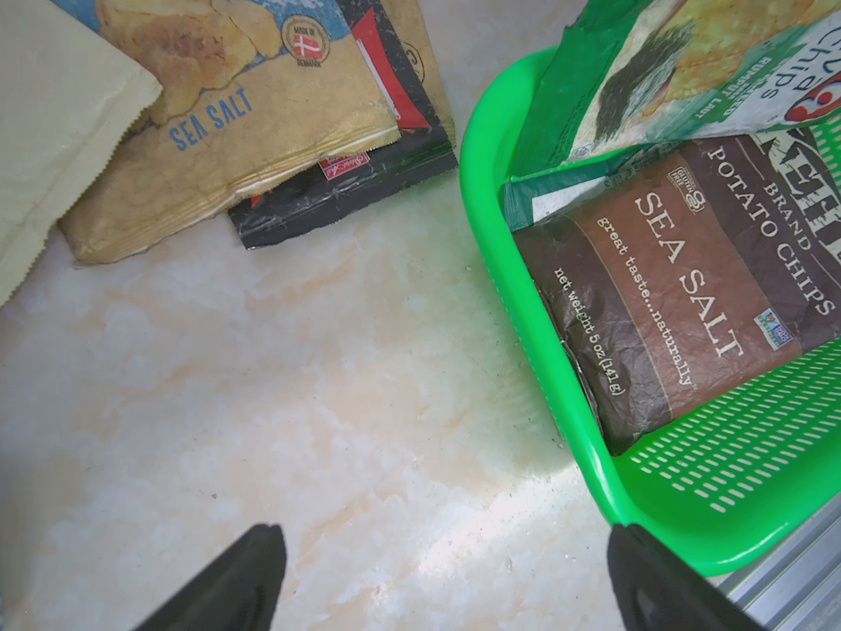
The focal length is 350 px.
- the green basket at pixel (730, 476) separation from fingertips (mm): 212
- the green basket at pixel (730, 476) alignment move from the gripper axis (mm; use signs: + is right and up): (176, -78)
